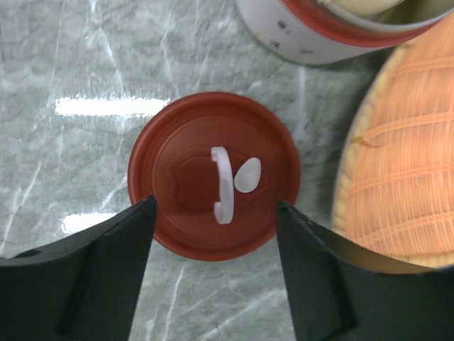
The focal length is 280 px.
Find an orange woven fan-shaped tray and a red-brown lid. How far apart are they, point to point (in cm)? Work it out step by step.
Orange woven fan-shaped tray: pixel (394, 197), depth ~ 20.9 cm
Red-brown lid: pixel (172, 167), depth ~ 17.7 cm
Gap across the image ~ 16.3 cm
Depth gap = 20.9 - 17.7 = 3.2 cm
Distance = sqrt(gap across the image**2 + depth gap**2) = sqrt(16.3**2 + 3.2**2) = 16.6 cm
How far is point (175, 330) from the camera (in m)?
0.219
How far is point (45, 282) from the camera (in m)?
0.060
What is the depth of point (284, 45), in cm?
15.8
